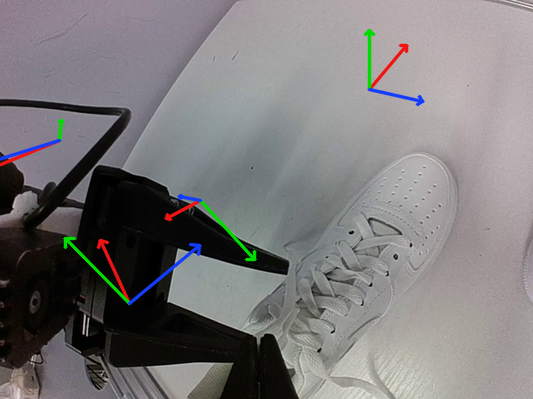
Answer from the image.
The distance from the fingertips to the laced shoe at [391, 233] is 0.13 m.
